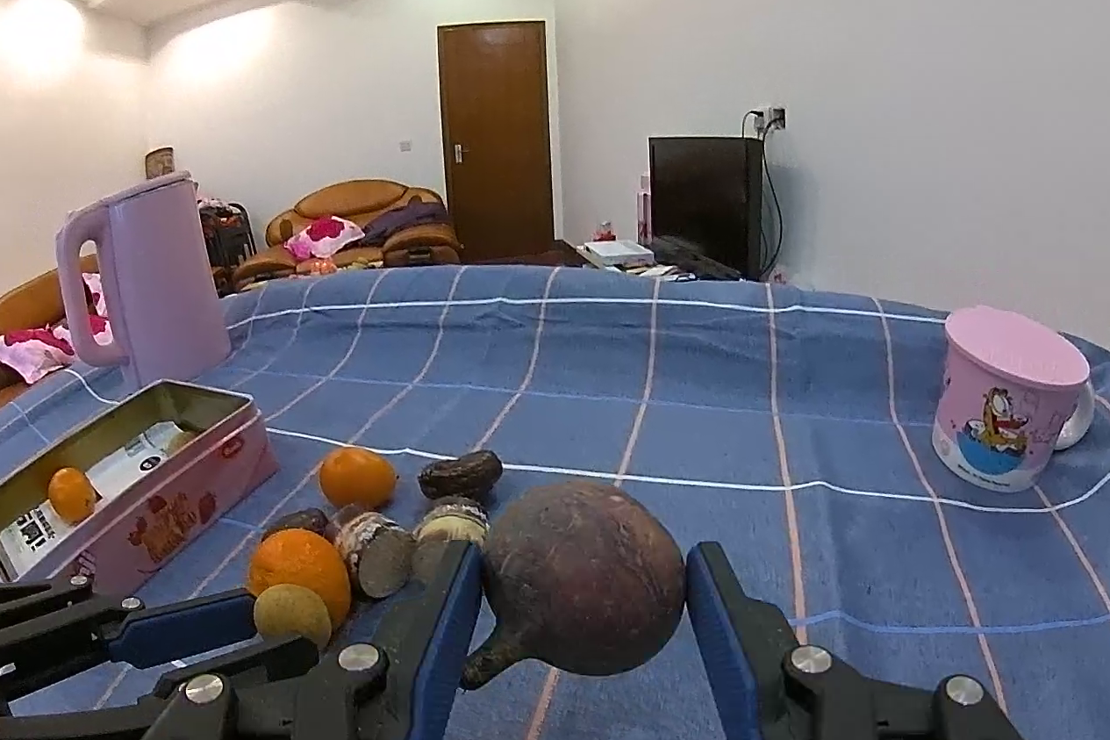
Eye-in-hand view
<question>In the camera image, which way does the gripper travel when it goes straight from the pink cartoon mug over to the round dark brown fruit at 585,576: left or right?</question>
<answer>left</answer>
<question>Compared with the left side of the image, does the right side show more or less of the pink cartoon mug?</question>
<answer>more</answer>
<question>A laser rangefinder at the camera fires one pulse that strikes both the round dark brown fruit at 585,576 and the pink cartoon mug. Does the reflection off the round dark brown fruit at 585,576 come back earlier?</question>
<answer>yes</answer>
<question>Would the round dark brown fruit at 585,576 lead if the pink cartoon mug and the round dark brown fruit at 585,576 got reeled in toward the camera together?</question>
<answer>yes</answer>
